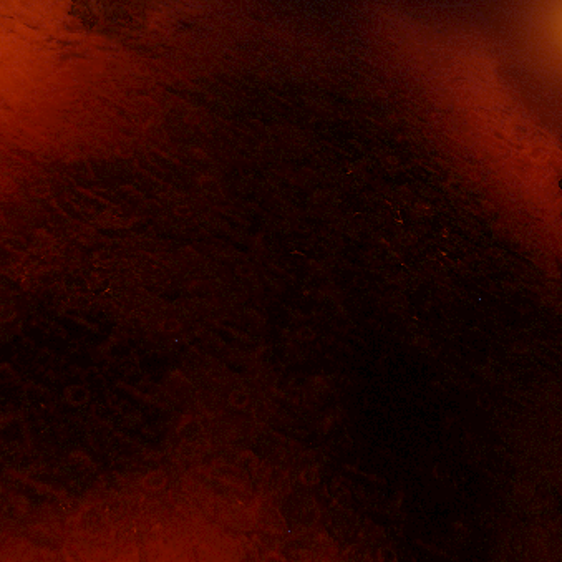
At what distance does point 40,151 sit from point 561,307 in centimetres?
676

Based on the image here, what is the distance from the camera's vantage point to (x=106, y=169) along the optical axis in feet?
20.2

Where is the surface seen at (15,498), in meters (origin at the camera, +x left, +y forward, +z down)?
(1.99, 4.60, 1.63)

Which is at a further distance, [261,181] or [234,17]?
[234,17]

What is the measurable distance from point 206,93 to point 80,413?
4255mm

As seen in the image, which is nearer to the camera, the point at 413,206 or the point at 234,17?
the point at 413,206

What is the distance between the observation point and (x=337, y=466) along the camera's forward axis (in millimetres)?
5278

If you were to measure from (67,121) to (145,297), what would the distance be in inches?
93.4

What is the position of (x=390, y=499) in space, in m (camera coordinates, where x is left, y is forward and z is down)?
(-1.09, 5.25, 2.09)

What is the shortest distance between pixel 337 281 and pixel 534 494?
10.4ft

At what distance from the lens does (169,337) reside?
215 inches

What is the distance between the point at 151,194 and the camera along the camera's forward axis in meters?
6.16

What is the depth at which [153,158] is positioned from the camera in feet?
20.9

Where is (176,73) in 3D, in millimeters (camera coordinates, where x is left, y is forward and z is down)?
(1357, 7095, -2779)

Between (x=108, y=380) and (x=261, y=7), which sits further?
(x=261, y=7)

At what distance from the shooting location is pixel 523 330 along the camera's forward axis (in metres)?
6.60

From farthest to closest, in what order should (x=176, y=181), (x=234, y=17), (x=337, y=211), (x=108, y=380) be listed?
(x=234, y=17)
(x=337, y=211)
(x=176, y=181)
(x=108, y=380)

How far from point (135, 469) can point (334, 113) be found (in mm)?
5245

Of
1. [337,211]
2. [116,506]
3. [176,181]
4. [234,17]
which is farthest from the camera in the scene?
[234,17]

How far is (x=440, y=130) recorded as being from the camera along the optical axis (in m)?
8.06

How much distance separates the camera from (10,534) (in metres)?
4.49

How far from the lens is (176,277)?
577 cm

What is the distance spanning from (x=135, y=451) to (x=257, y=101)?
464 cm
